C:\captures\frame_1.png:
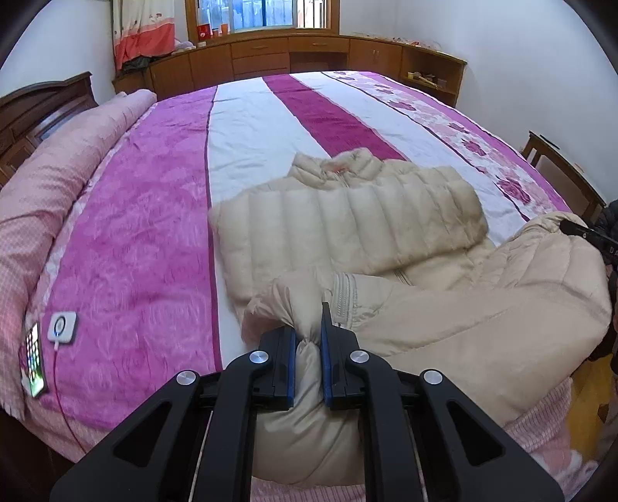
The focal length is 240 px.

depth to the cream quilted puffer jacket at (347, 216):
30 centimeters.
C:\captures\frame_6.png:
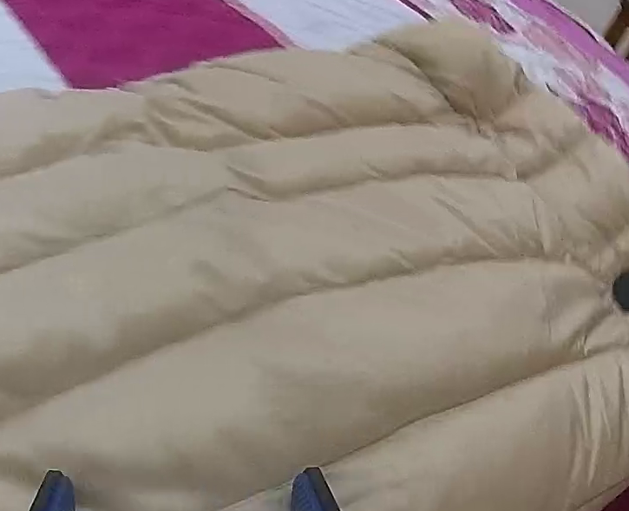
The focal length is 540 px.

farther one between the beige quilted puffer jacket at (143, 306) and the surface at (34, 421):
The beige quilted puffer jacket at (143, 306).
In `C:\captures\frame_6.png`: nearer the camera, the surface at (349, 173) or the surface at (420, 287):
The surface at (420, 287).
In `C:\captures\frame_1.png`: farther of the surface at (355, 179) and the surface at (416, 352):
The surface at (355, 179).
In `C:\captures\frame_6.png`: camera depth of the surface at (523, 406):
16 centimeters.
